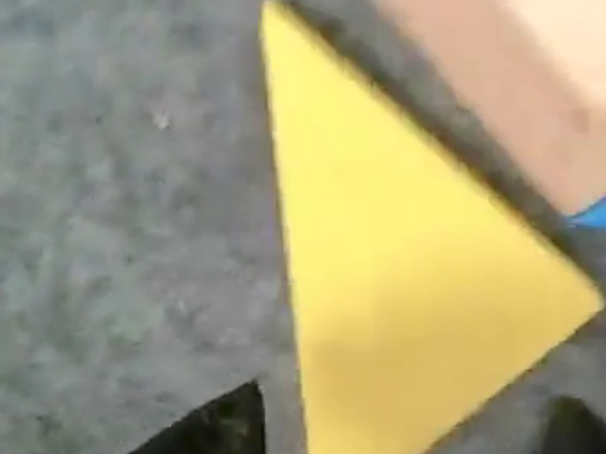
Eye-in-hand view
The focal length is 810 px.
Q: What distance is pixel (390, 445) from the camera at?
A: 13.9 centimetres
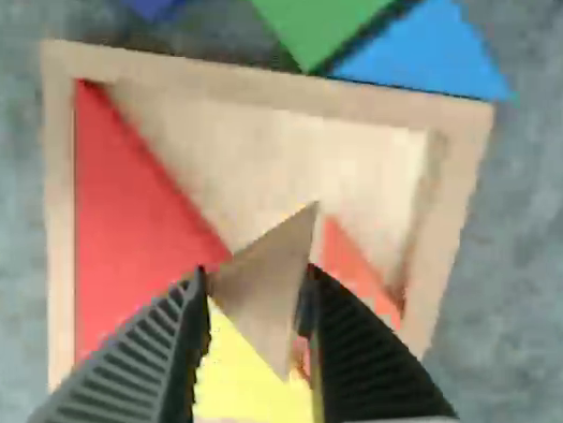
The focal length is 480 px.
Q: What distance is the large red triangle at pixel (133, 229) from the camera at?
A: 14.5 centimetres
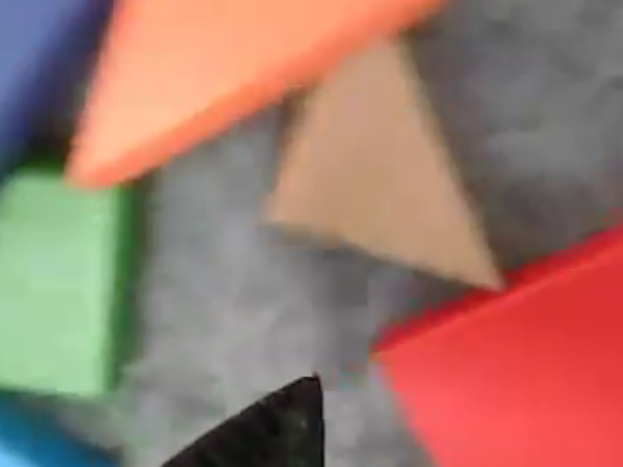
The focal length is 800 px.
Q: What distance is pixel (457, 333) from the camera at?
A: 11.3 centimetres
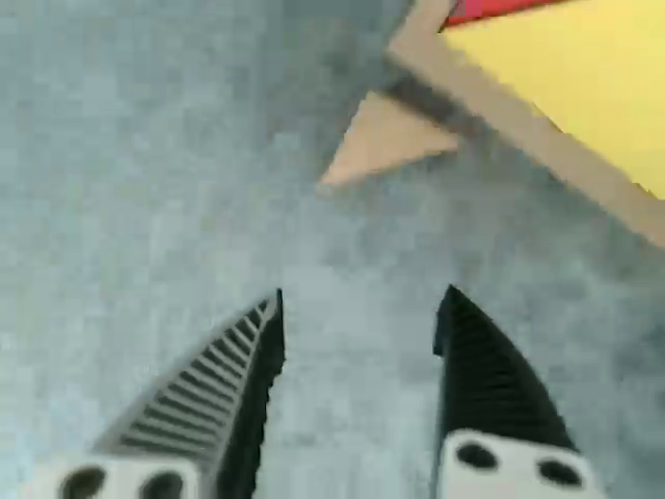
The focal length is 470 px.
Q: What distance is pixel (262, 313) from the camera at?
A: 11.9 centimetres
